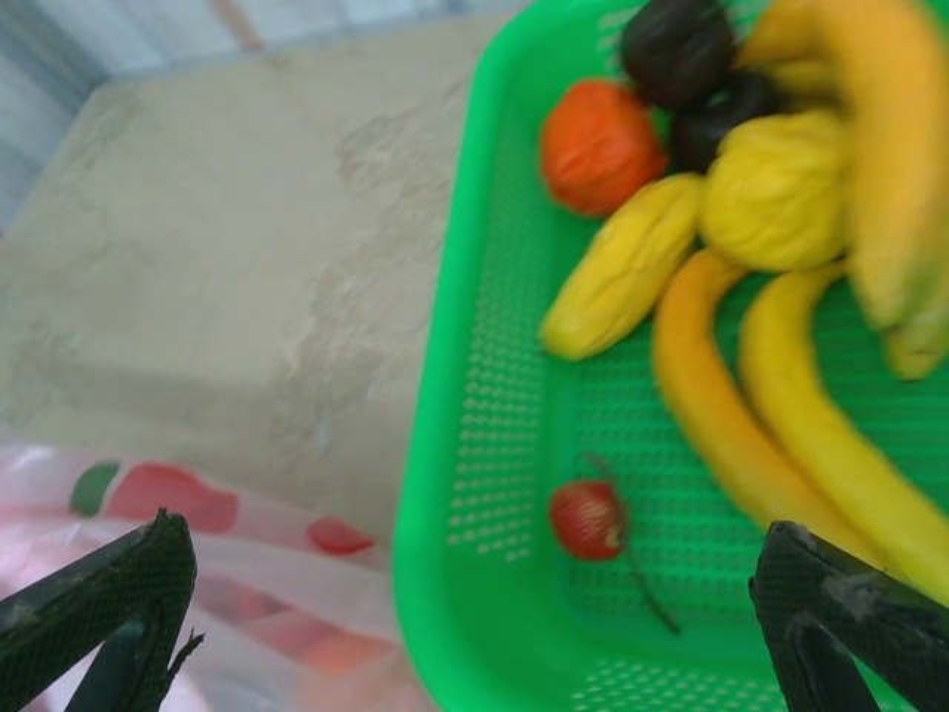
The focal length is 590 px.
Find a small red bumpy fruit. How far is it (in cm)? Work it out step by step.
Pixel: (584, 512)
Endpoints: (586, 481), (586, 558)
Apparent size = 558 - 481 = 77 px
Actual size ≈ 3.4 cm
Depth = focal length · actual size / apparent size = 590 · 3.4 / 77 = 26.1 cm
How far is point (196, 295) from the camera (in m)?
0.490
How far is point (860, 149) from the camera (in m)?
0.228
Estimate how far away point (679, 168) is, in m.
0.327
